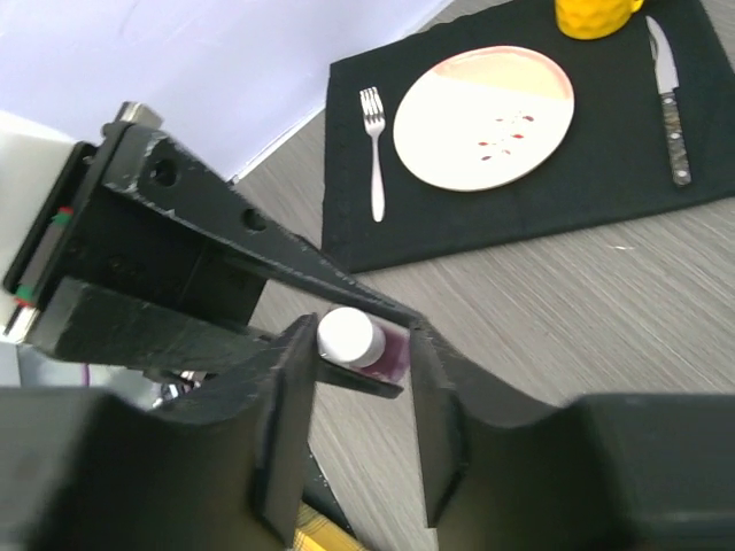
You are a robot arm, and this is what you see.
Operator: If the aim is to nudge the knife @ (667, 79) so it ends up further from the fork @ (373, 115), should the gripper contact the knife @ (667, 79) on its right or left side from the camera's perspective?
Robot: left
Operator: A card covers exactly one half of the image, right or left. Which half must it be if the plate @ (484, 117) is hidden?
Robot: right
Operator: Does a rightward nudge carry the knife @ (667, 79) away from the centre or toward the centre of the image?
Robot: away from the centre
